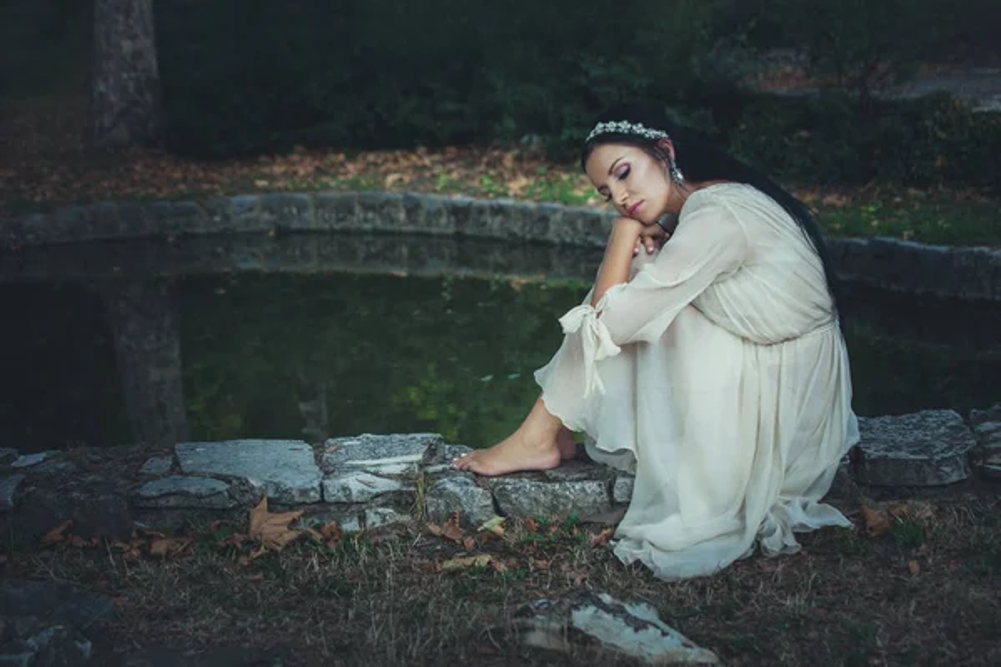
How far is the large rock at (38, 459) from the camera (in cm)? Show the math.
Edges: (10, 465), (60, 451)
Actual span: about 19.3 cm
Span in pixels = sqrt((60 - 10)^2 + (465 - 451)^2) = 52 px
Focal length: about 1310 px
Depth = focal length * actual span / span in pixels = 1310 * 19.3 / 52 = 486.2 cm
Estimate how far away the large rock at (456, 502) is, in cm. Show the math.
Edges: (425, 500), (492, 500)
Actual span: about 23.6 cm
Span in pixels = 492 - 425 = 67 px
Depth = focal length * actual span / span in pixels = 1310 * 23.6 / 67 = 461.4 cm
